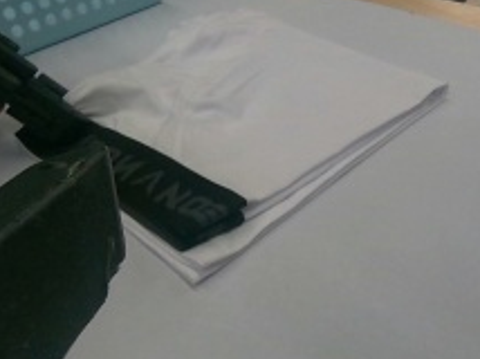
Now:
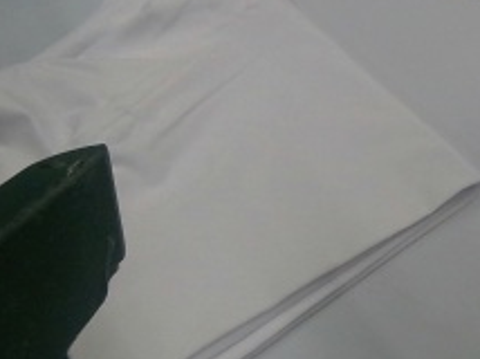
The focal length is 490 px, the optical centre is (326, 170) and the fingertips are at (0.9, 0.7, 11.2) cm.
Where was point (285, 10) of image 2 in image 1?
[291, 29]
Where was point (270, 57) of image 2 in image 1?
[289, 52]
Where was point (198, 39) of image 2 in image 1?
[240, 47]
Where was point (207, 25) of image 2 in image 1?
[241, 42]
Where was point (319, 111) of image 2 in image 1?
[331, 72]
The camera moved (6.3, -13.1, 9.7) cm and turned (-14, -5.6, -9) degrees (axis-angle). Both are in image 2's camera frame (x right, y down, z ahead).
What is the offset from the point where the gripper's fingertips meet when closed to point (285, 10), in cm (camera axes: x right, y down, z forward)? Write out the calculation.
Same point in image 1: (291, 29)
Lens distortion: small
Corrected for the turn = (291, 29) rotated by (14, 5.6, 9) degrees = (373, -113)
Disparity in y = -113 - 10 = -123 px
Pixels from centre = -113 - 170 = -283 px
Depth = (focal length * move down - pixels from centre * move ahead) / disparity = (490 * (-13.1) - (-283) * 9.7) / (-123) = (-6419 - (-2745.1)) / (-123) = -3673.9 / (-123) = 29.9 cm
Right of the camera = (x - centre x) * depth / focal length = (285 - 326) * 29.9 / 490 = -2.5 cm
Down from the camera = (y - centre y) * depth / focal length = (10 - 170) * 29.9 / 490 = -9.8 cm
Offset = (right, down, depth) - fingertips = (-2.5, -9.8, 29.9) - (0.9, 0.7, 11.2) = (-3.4, -10.5, 18.7) cm
Is that point where the fingertips would close? no
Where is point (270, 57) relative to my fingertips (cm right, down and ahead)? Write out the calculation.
Same point in image 1: (289, 52)
Lens distortion: small
Corrected for the turn = (289, 52) rotated by (14, 5.6, 9) degrees = (367, -86)
Disparity in y = -86 - 57 = -143 px
Pixels from centre = -86 - 170 = -256 px
Depth = (focal length * move down - pixels from centre * move ahead) / disparity = (490 * (-13.1) - (-256) * 9.7) / (-143) = (-6419 - (-2483.2)) / (-143) = -3935.8 / (-143) = 27.5 cm
Right of the camera = (x - centre x) * depth / focal length = (270 - 326) * 27.5 / 490 = -3.1 cm
Down from the camera = (y - centre y) * depth / focal length = (57 - 170) * 27.5 / 490 = -6.3 cm
Offset = (right, down, depth) - fingertips = (-3.1, -6.3, 27.5) - (0.9, 0.7, 11.2) = (-4.0, -7.0, 16.3) cm
Is that point where the fingertips would close? no
